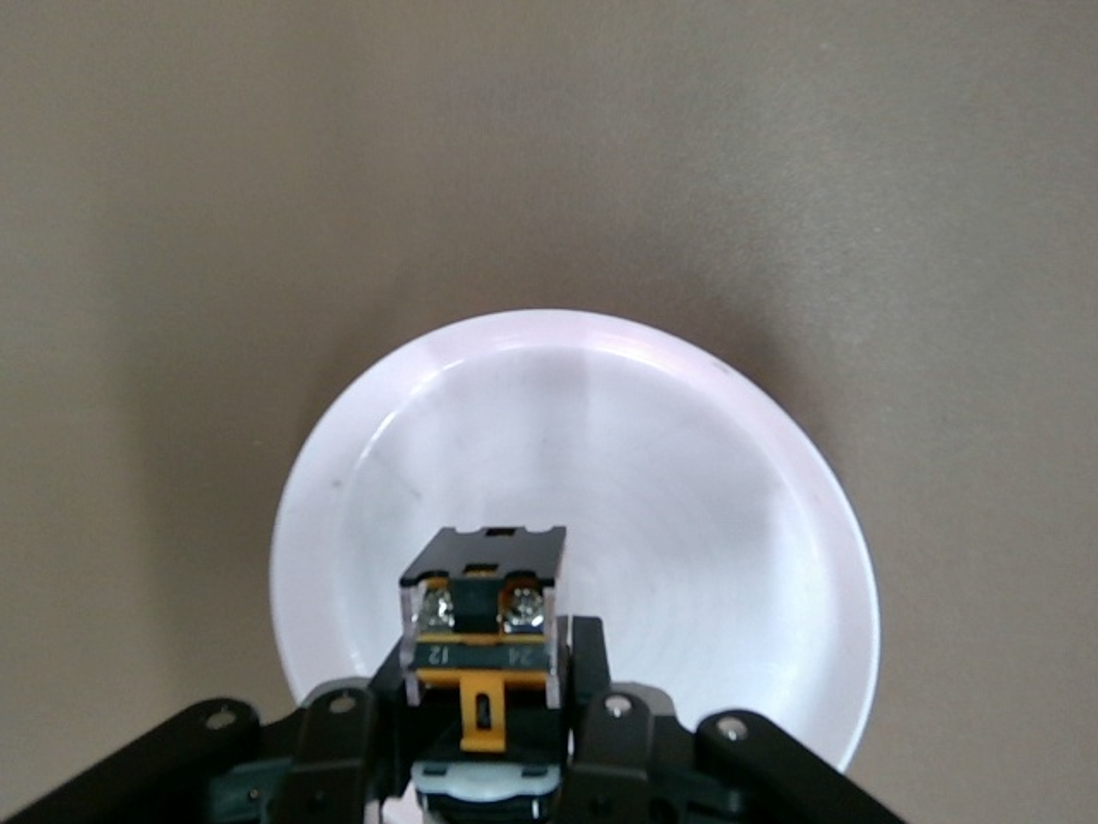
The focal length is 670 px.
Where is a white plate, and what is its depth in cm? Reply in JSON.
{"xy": [717, 557], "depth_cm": 19.3}
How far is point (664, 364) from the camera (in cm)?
18.3
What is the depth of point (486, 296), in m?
0.206
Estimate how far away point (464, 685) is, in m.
0.117
